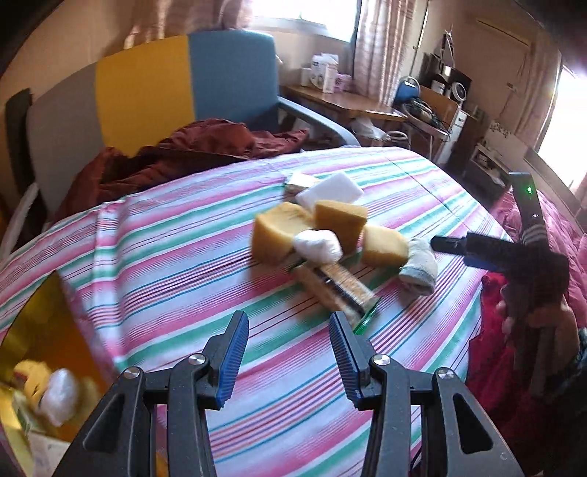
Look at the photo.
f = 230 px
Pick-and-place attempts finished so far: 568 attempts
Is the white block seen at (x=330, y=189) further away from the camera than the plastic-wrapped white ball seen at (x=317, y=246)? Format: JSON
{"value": true}
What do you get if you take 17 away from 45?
Taking 17 away from 45 leaves 28.
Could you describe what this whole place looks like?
It is a bedroom where a bed with a multicoloured striped sheet has a small pile of tan and white objects in the middle. A bundle of dark red cloth lies near the yellow, blue and grey headboard, and a wooden table with things on it stands behind. A black gripper reaches in from the bottom, and someone on the right is holding another black device.
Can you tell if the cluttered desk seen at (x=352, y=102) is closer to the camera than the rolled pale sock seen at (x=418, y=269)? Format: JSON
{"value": false}
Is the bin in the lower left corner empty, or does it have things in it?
It has several things in it.
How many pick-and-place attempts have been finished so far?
568 attempts
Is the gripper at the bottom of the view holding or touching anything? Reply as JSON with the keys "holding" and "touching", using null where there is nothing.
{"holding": null, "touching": null}
